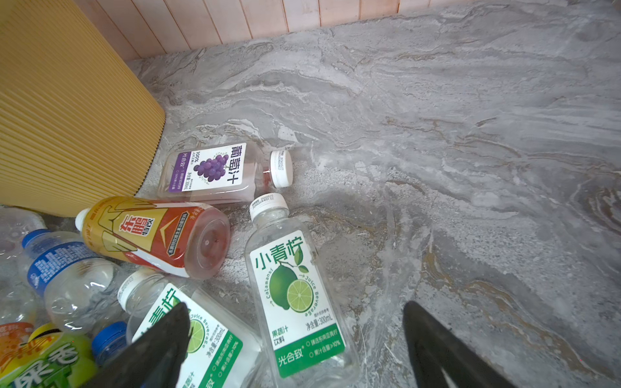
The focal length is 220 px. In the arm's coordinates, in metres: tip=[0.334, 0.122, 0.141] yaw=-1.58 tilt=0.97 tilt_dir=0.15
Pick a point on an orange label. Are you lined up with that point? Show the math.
Orange label: at (139, 231)
Going straight down, the gripper lands at: (318, 312)
Offset right in the picture ≈ -0.163 m
Offset up in the picture ≈ 0.065 m
Picture right, in the arm's axes = (cos(yaw), sin(yaw)) = (cos(-1.58), sin(-1.58)) = (-0.009, -1.000)
Picture up, in the arm's axes = (-sin(yaw), cos(yaw)) = (1.000, -0.009)
Move = offset right × picture right + offset up × picture up = -0.163 × (-0.009, -1.000) + 0.065 × (1.000, -0.009) = (0.066, 0.162) m
Goal = tip + move = (0.334, 0.122) + (0.066, 0.162) = (0.400, 0.284) m
Distance to move = √(0.066² + 0.162²) = 0.175 m
Lined up (within 0.02 m)? 0.175 ≥ 0.02, so no
